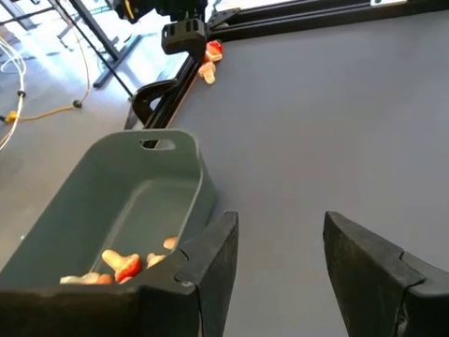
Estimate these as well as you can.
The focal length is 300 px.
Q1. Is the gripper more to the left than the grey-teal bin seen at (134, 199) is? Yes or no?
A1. no

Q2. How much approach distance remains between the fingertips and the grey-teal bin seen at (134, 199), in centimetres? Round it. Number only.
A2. 23

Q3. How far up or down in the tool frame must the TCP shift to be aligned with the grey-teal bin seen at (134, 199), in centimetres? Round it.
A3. 10 down

